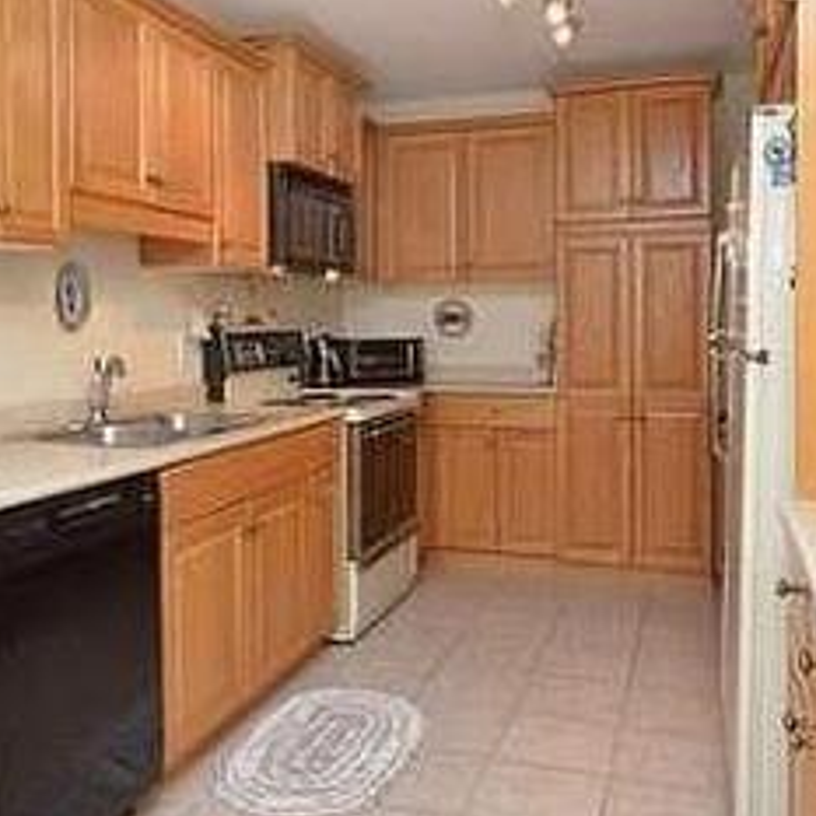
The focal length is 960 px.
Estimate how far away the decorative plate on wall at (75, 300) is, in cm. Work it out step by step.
Edge pixels: (71, 258), (70, 333)
Actual span ≈ 24.2 cm
Span in the image = √((71 − 70)² + (333 − 258)²) = 75 px
Depth = focal length × actual span ÷ span in the image = 960 × 24.2 ÷ 75 = 309.8 cm
